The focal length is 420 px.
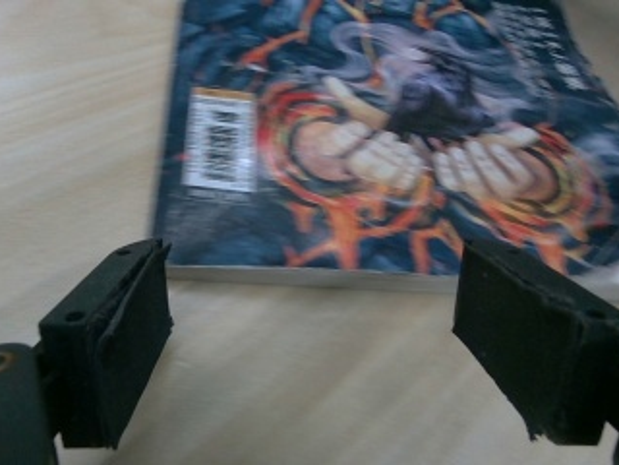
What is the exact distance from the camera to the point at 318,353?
11.9 centimetres

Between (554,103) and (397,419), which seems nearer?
(397,419)

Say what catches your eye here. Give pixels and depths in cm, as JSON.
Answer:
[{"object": "white barcode label", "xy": [219, 140], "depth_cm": 12.8}]

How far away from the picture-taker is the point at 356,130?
0.484ft

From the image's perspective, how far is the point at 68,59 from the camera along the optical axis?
0.459 ft

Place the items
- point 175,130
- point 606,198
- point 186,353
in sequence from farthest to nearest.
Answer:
1. point 606,198
2. point 175,130
3. point 186,353

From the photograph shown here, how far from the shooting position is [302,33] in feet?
0.542

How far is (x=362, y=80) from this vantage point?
0.531 ft

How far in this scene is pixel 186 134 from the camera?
0.416 ft

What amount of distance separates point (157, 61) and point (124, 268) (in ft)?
0.347

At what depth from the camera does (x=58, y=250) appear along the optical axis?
0.364ft

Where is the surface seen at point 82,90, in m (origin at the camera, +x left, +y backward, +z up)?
(0.077, -0.136, 0.048)

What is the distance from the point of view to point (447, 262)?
131 mm

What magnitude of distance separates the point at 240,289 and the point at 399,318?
0.050 metres

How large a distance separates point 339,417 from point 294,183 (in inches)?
2.62

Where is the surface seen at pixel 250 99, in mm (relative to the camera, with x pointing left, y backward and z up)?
(20, -142, 45)

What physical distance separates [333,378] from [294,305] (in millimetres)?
23

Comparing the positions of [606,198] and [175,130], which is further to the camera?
[606,198]
